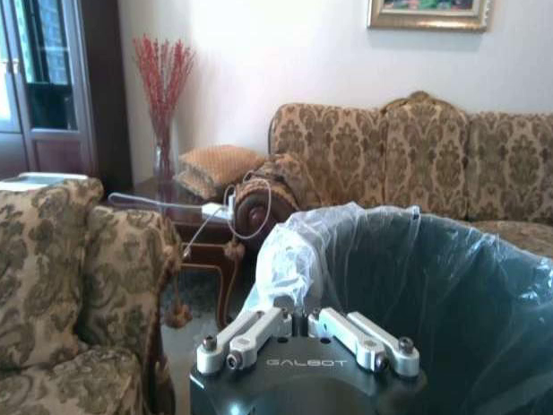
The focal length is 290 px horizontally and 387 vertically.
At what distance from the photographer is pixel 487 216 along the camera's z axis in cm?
183.9

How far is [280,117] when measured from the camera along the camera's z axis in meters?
1.931

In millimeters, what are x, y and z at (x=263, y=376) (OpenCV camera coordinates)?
(-6, 53, 122)

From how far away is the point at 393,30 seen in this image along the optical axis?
6.740 ft

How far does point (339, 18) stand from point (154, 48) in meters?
1.304

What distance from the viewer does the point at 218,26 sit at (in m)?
2.137

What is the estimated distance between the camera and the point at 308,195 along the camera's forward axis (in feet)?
5.005

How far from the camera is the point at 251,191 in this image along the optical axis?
4.619 feet

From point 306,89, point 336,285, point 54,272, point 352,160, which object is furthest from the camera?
point 306,89

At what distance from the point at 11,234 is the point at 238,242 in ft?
2.750

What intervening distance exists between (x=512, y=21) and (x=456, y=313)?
2499 mm

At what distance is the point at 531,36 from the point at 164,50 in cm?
260.1

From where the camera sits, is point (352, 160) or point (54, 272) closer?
point (54, 272)

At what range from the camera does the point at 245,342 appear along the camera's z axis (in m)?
0.132

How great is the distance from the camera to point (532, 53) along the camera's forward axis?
200.1cm

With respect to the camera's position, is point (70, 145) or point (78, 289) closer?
point (78, 289)

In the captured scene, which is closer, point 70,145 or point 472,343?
point 472,343

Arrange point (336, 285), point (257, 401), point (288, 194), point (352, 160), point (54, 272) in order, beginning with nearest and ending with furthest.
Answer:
point (257, 401)
point (336, 285)
point (54, 272)
point (288, 194)
point (352, 160)

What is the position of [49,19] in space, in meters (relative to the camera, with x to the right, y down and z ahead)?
(-1.445, -0.900, 1.872)

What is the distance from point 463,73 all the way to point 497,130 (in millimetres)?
431

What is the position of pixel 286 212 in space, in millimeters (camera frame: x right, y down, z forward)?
(47, 16, 1382)

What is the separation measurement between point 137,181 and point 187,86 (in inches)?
28.42

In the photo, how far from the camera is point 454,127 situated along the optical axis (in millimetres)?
1869
